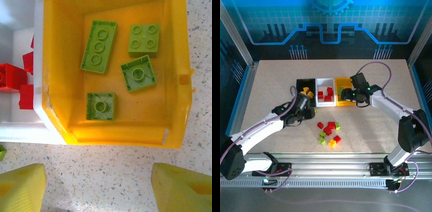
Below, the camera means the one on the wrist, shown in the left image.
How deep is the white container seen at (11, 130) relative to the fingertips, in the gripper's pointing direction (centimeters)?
around 10.7 centimeters
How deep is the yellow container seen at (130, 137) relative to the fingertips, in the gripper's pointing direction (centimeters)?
around 7.1 centimeters
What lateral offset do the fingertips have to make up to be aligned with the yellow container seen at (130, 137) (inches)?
1.3 inches right
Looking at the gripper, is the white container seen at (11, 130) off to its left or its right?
left
